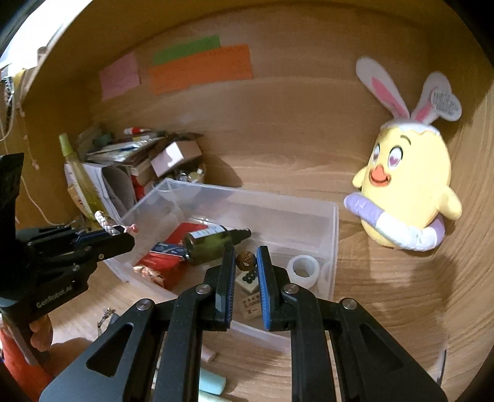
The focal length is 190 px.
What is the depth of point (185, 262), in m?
0.233
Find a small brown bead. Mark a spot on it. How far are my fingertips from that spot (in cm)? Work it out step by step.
Where the fingertips would meet: pixel (245, 257), depth ≈ 12.9 cm
Small brown bead: pixel (246, 261), depth ≈ 12.5 cm
Ahead = object depth - fingertip depth = 12.5 - 12.9 = -0.4 cm
Right of the fingertips ≈ 0.1 cm
Down from the fingertips ≈ 0.2 cm
Distance = √(ahead² + right² + down²) = √((-0.4)² + 0.1² + 0.2²) = 0.5 cm
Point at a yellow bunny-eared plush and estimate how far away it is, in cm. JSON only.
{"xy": [390, 182], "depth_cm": 17.5}
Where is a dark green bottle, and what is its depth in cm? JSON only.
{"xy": [204, 245], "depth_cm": 21.4}
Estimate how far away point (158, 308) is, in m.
0.066
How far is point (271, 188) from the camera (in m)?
0.376
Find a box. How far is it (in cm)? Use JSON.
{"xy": [294, 226], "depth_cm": 24.8}
